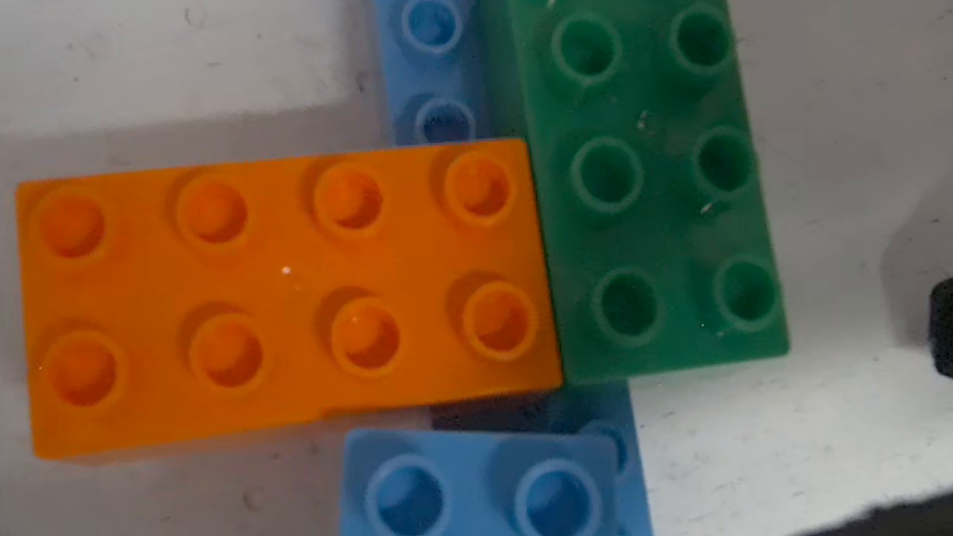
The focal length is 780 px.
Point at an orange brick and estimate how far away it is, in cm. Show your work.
Location: (281, 291)
Edges: (25, 322), (545, 268)
Size in the image = sqrt((545 - 25)^2 + (322 - 268)^2) = 523 px
Actual size ≈ 6.3 cm
Depth = focal length * actual size / size in the image = 780 * 6.3 / 523 = 9.4 cm
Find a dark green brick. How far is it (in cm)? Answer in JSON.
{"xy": [614, 79], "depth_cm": 10.5}
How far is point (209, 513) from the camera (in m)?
0.127
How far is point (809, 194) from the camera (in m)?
0.151
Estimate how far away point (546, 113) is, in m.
0.104
